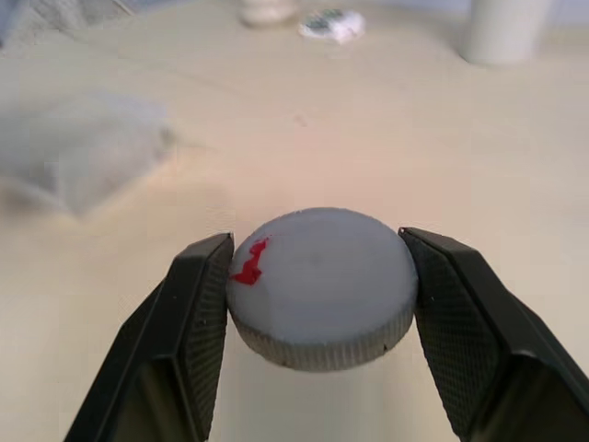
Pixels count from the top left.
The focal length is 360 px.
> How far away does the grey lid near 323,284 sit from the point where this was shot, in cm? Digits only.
8.3
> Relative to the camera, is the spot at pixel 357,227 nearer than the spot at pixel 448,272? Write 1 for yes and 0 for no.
0
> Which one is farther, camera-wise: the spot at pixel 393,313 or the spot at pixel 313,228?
spot at pixel 313,228
